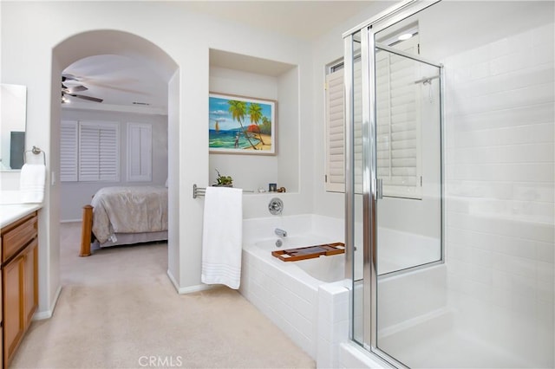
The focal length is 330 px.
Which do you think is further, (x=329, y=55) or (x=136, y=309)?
(x=329, y=55)

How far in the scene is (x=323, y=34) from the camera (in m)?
3.30

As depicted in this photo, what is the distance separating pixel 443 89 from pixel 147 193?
3.97 m

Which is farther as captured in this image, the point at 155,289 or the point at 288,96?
the point at 288,96

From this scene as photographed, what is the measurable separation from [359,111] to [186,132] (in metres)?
1.64

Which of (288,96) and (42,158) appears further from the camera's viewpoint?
(288,96)

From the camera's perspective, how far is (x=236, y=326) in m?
2.27

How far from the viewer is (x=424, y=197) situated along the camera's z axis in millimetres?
2223

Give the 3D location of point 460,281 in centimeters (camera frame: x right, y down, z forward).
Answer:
(114, 60, 205)

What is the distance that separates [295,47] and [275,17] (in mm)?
457

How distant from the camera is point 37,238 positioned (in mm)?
2357

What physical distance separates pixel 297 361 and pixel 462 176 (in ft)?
4.90

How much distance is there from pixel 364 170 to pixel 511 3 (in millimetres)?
1232

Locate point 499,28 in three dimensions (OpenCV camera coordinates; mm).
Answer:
(1253, -885, 1867)

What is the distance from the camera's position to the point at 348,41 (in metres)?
1.85

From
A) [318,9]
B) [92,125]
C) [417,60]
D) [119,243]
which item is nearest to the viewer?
[417,60]

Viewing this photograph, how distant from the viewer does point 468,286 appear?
201 centimetres

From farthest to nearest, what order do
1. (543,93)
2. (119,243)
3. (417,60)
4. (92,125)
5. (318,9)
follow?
(92,125) → (119,243) → (318,9) → (417,60) → (543,93)

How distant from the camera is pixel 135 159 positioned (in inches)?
286

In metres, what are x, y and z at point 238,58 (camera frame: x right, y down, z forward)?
(-0.37, -1.22, 3.20)

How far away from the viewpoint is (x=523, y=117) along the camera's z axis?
1.75 meters

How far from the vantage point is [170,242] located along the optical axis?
339 cm

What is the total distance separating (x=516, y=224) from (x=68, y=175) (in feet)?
24.5
